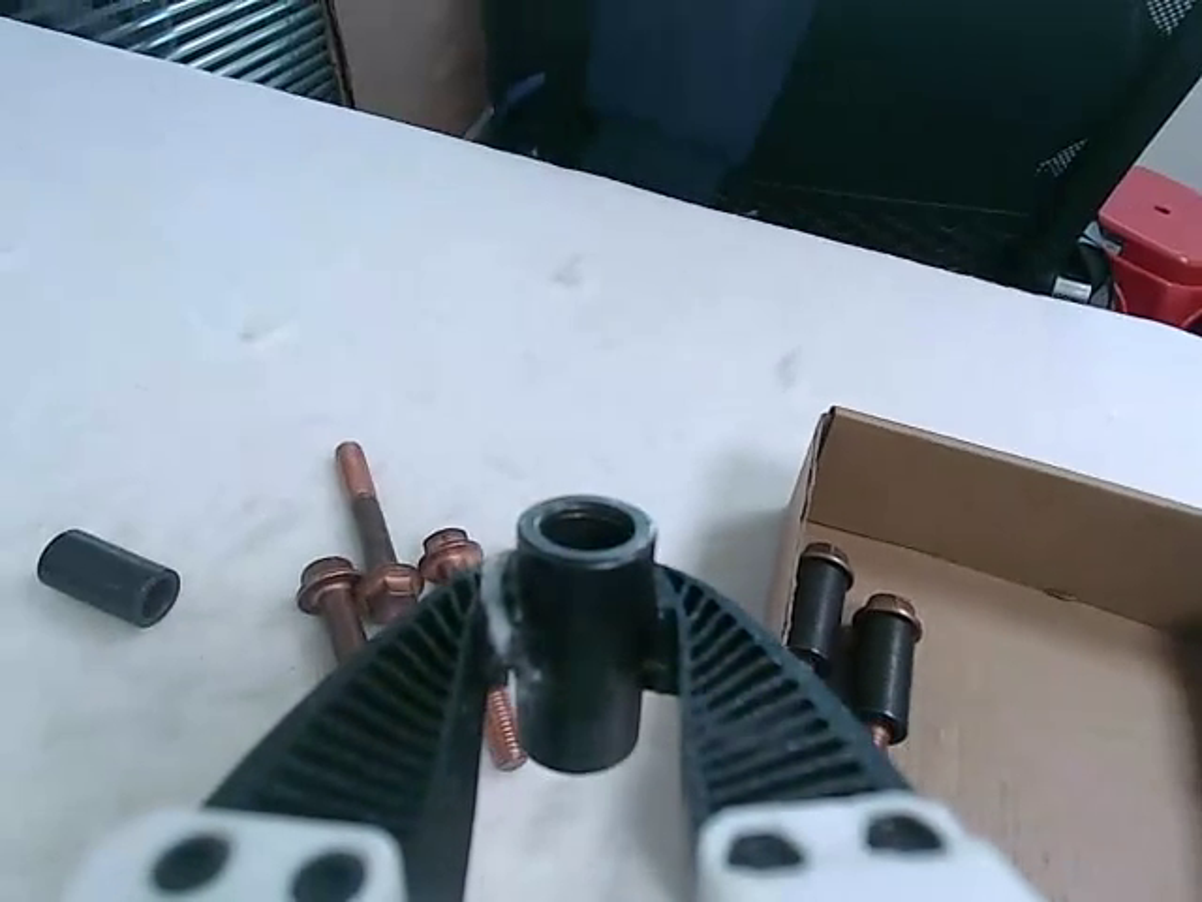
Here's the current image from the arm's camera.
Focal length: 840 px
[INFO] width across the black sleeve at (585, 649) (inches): 1
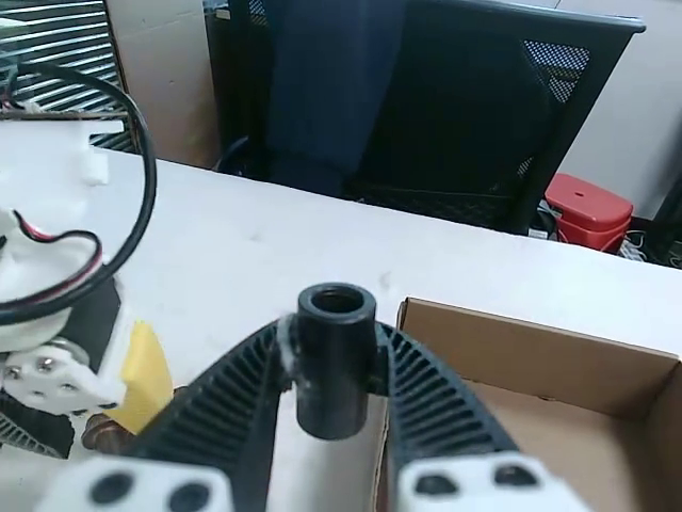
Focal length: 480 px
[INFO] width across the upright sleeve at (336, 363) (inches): 1
